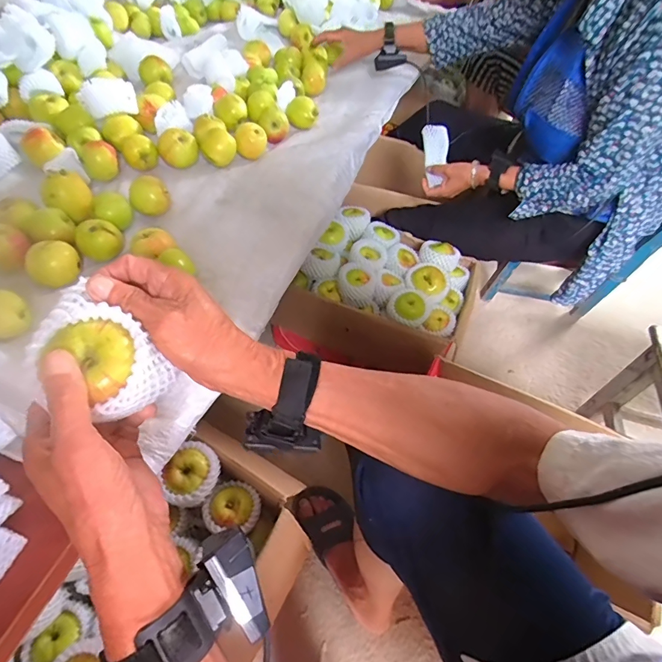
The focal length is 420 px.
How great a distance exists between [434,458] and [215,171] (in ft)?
2.190

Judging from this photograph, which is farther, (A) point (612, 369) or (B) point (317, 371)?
(A) point (612, 369)

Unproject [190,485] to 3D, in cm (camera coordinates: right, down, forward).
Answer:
(-19.6, 21.7, 58.4)

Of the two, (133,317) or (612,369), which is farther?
(612,369)

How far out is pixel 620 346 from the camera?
1107 millimetres

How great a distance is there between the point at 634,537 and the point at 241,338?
0.290 metres

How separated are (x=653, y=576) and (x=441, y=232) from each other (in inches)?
34.13

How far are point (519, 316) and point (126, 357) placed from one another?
1092 mm

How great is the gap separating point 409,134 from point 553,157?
422mm

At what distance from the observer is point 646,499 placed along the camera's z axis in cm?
24.9

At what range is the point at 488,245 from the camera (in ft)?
3.185

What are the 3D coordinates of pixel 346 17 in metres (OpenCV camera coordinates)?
(0.038, -0.784, 1.046)

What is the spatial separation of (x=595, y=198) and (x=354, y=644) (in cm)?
87.5

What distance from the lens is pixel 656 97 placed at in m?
0.629

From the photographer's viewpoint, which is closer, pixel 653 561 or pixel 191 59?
pixel 653 561

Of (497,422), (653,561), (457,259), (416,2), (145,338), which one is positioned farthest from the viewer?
(416,2)

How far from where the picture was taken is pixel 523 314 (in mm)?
1161

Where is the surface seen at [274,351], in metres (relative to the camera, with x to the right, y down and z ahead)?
(-0.045, 0.017, 0.336)

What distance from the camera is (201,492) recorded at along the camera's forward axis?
58.6 cm

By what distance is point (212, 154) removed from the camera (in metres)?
0.768

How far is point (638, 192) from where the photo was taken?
0.763 m

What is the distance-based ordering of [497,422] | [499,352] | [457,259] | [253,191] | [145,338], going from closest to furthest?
[145,338] < [497,422] < [253,191] < [457,259] < [499,352]

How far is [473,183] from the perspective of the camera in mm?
835
